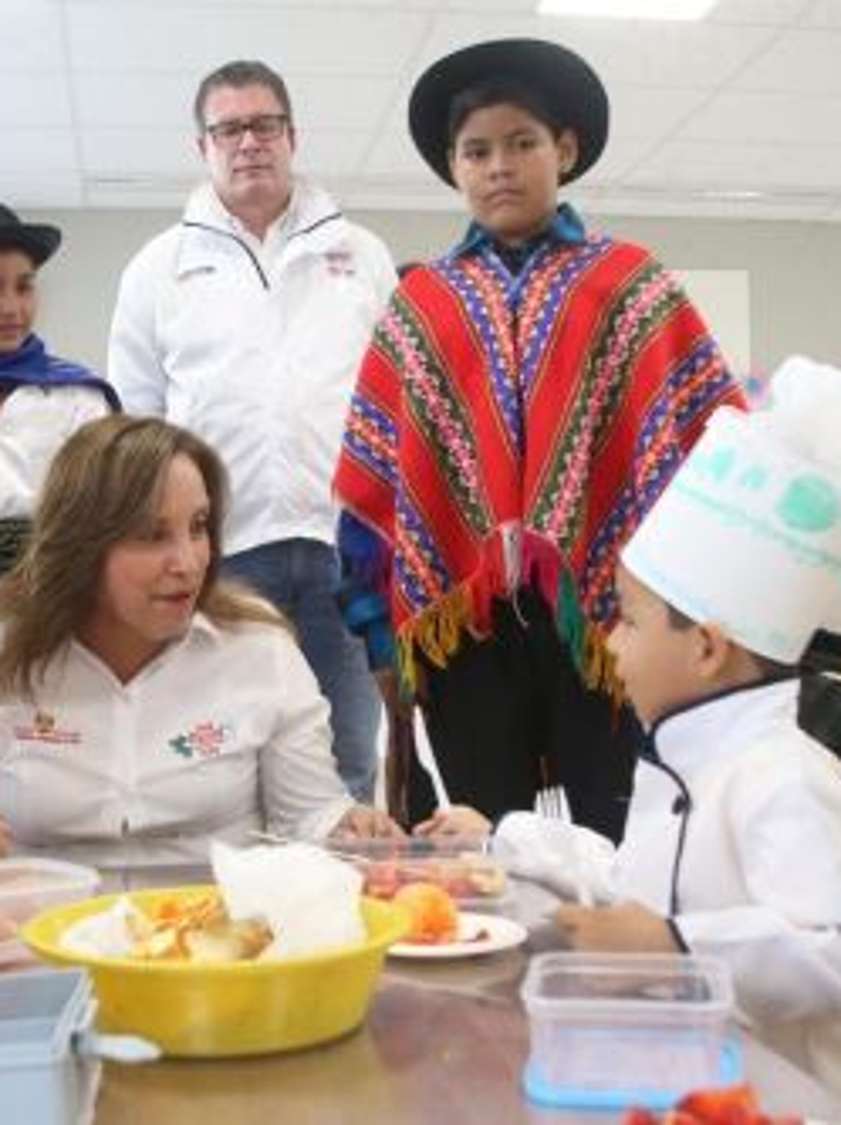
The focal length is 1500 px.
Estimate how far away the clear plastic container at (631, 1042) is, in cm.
93.0
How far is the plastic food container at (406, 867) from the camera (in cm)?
150.7
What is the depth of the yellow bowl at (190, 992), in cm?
101.8
